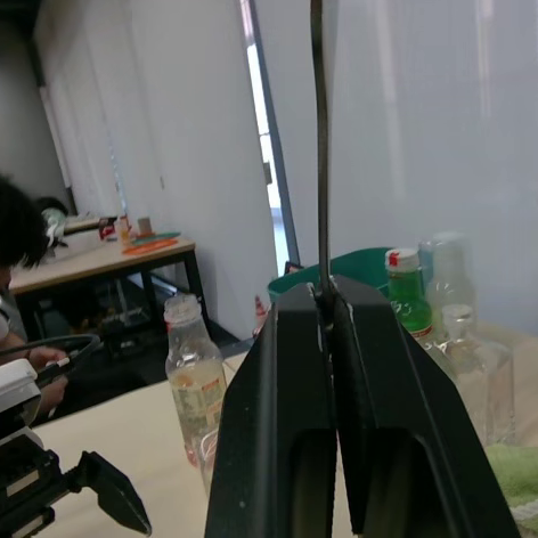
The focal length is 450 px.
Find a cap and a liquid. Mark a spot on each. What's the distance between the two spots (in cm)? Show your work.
Cap: pixel (398, 259), depth ≈ 52.6 cm
Liquid: pixel (198, 384), depth ≈ 48.3 cm
Difference in the image plane ≈ 26.4 cm
Depth difference = 52.6 - 48.3 = 4.3 cm
Straight-line distance = √(difference in the image plane² + depth difference²) = √(26.4² + 4.3²) = 26.7 cm
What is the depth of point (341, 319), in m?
0.077
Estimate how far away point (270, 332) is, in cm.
7.3
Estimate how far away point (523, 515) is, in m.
0.349
